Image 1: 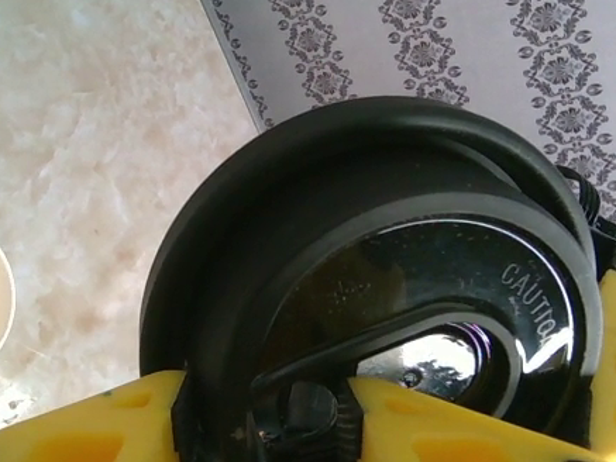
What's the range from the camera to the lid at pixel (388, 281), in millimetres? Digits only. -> 85
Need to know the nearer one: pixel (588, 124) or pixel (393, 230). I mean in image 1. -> pixel (393, 230)
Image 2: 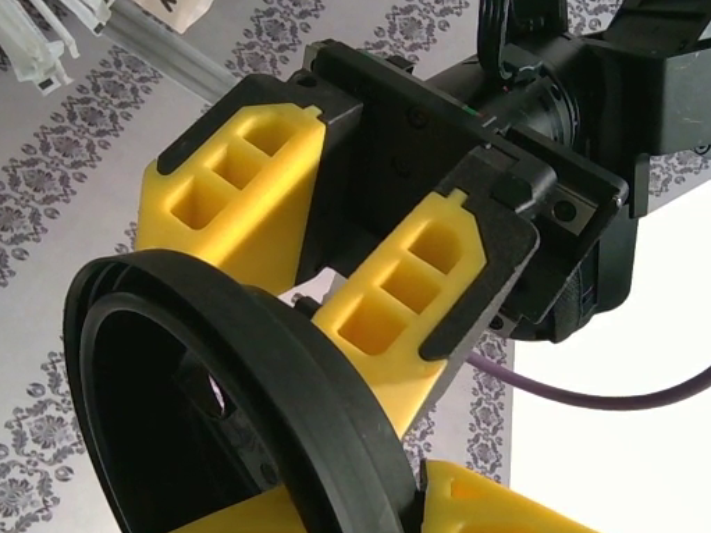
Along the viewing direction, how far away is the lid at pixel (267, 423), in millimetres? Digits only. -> 66
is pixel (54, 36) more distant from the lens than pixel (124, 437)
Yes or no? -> yes
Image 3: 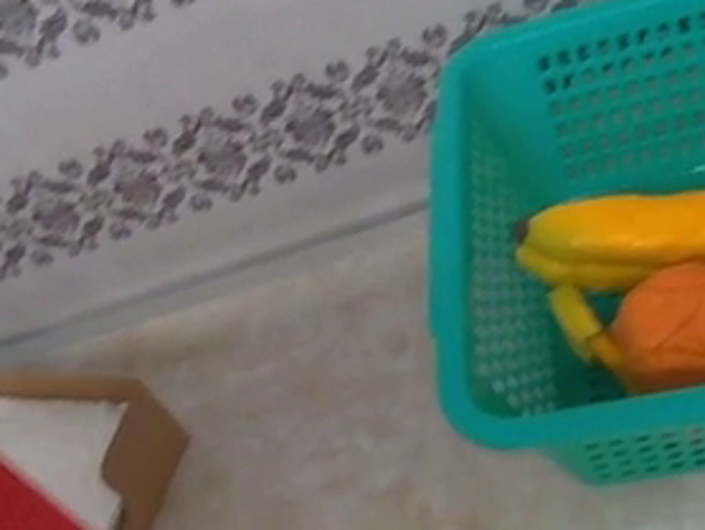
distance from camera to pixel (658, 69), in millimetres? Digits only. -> 540
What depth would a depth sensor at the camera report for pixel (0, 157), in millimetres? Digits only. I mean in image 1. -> 405
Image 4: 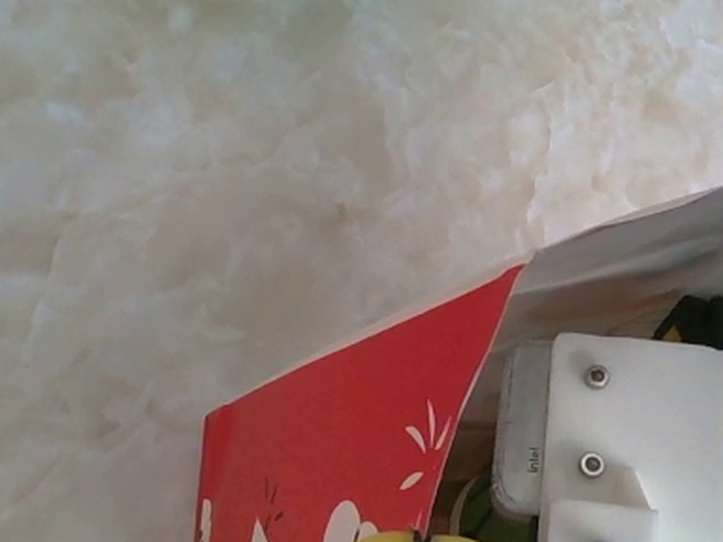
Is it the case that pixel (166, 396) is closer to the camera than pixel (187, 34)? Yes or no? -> yes
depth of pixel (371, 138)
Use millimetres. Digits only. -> 410
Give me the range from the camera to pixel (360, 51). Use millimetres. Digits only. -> 424
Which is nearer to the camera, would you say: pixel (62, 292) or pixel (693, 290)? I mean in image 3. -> pixel (693, 290)
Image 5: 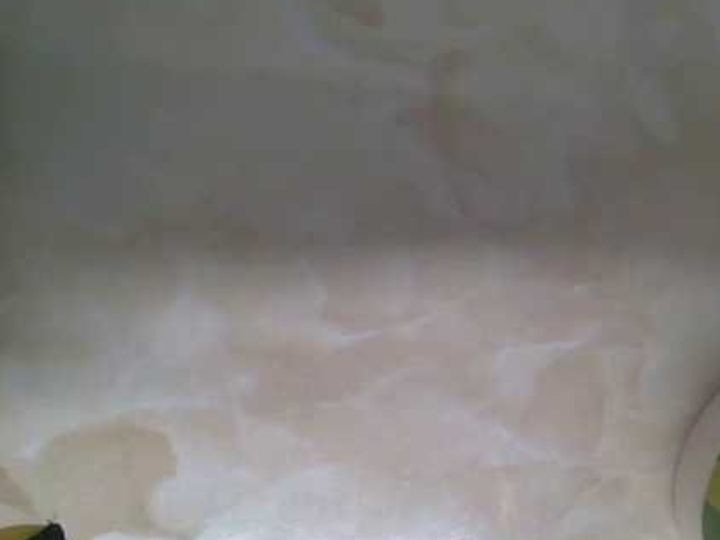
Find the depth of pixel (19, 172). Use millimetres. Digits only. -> 125
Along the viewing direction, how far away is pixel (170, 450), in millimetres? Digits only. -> 136
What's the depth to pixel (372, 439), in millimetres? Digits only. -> 144
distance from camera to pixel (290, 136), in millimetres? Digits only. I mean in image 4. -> 396
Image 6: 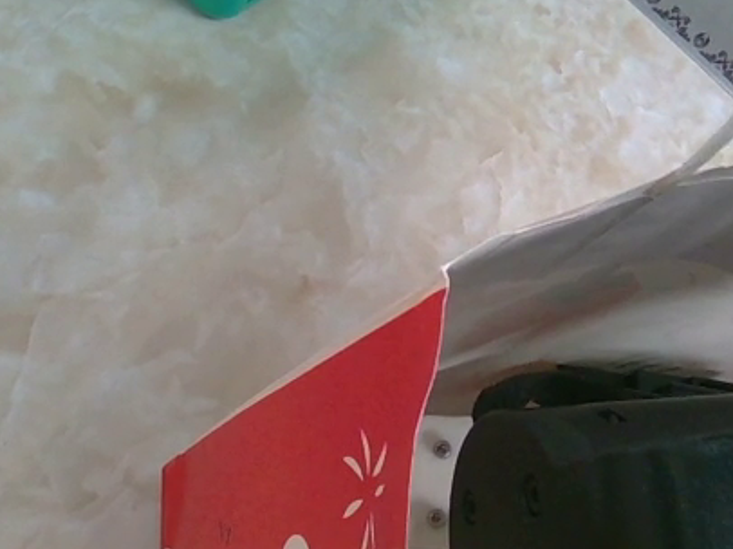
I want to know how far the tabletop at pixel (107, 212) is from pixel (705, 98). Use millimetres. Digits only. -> 466
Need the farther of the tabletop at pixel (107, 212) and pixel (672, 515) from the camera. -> tabletop at pixel (107, 212)
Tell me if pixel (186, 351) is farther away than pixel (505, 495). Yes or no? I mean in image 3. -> yes
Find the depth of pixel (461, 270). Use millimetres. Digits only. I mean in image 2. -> 108
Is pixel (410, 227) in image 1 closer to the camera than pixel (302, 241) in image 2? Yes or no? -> yes
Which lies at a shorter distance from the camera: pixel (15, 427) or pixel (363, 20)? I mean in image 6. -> pixel (15, 427)
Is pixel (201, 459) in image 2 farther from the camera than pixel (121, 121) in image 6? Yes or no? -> no
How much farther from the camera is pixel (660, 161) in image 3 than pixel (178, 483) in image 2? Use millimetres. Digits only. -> 438
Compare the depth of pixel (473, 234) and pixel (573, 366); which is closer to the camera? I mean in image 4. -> pixel (573, 366)
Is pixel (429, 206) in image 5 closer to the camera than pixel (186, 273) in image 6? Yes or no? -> yes
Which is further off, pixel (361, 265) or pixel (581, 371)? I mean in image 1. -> pixel (581, 371)
